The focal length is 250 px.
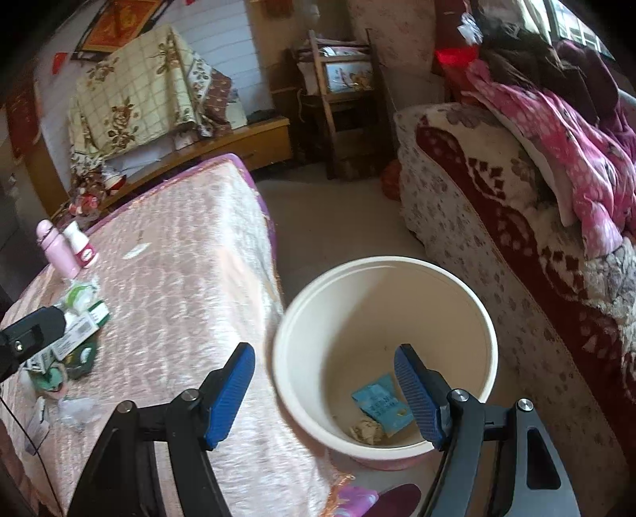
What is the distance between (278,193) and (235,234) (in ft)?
3.620

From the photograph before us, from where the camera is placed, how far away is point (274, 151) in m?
1.280

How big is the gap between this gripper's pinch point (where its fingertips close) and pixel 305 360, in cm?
22.7

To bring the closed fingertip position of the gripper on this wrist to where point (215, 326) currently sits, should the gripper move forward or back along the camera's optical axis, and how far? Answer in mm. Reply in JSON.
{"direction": "forward", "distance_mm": 72}

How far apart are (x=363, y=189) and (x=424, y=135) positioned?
0.736 metres

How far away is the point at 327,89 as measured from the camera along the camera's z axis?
38.74 inches

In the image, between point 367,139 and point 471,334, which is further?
point 367,139

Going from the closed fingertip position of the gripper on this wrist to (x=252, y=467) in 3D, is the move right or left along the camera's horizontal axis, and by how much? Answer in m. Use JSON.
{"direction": "left", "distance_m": 0.047}

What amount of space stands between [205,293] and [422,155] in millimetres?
643

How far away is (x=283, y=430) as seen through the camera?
0.196 meters

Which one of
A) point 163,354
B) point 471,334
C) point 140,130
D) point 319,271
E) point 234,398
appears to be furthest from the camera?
point 140,130

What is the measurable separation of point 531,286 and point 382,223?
0.734 m

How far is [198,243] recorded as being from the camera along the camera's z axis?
30.1cm

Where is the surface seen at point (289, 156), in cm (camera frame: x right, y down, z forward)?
(-19.8, -74.5, 133.0)

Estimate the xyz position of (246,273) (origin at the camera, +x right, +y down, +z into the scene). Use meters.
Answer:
(-0.102, -0.009, 0.319)

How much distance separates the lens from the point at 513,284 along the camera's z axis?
37.8 centimetres

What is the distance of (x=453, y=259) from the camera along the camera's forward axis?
633mm

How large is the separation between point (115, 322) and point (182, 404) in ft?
0.882

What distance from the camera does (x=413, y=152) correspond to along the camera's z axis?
62.7cm

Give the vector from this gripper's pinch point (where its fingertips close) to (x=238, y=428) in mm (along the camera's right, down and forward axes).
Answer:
(-60, 68, 12)

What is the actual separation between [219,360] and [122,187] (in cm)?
163.4

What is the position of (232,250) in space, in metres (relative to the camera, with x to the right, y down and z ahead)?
(-0.118, -0.039, 0.304)

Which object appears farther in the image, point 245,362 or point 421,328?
point 421,328

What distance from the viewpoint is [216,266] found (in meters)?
0.258

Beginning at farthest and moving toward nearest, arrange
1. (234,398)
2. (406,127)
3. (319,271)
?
(319,271), (406,127), (234,398)

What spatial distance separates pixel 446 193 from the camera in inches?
21.36

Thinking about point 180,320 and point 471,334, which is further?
point 471,334
